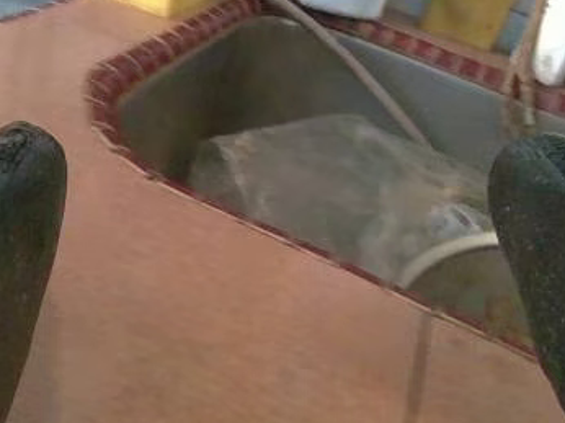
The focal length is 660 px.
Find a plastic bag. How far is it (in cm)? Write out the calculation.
Position in the image: (347, 187)
Edge pixels: (232, 133), (454, 237)
Apparent size = sqrt((454 - 232)^2 + (237 - 133)^2) = 245 px
Physical size ≈ 17.4 cm
Depth = focal length * physical size / apparent size = 660 * 17.4 / 245 = 46.9 cm
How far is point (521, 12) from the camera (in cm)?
53.4
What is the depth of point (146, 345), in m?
0.18
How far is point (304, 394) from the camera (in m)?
0.18
